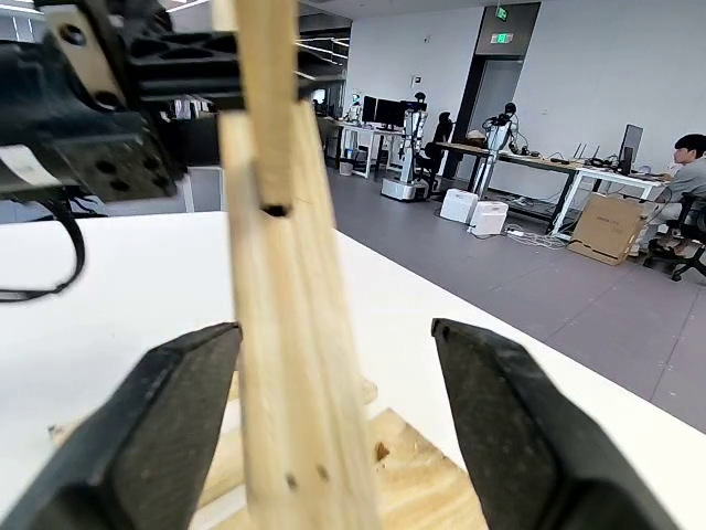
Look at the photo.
<question>What depth would a depth sensor at the camera report for the surface at (62, 33)?
A) 3.5 centimeters
B) 6.1 centimeters
C) 10.6 centimeters
D) 18.5 centimeters</question>
<answer>C)</answer>
<question>Can you tell how far the surface at (195, 446) is from the camera?
A) 7.1 centimeters
B) 4.0 centimeters</question>
<answer>A)</answer>
<question>Which is at less depth: the surface at (149, 181) or the surface at (82, 80)?
A) the surface at (82, 80)
B) the surface at (149, 181)</question>
<answer>A)</answer>
<question>From where this photo was taken, how far away is the surface at (114, 170)?
A) 22.3 centimeters
B) 13.9 centimeters</question>
<answer>B)</answer>
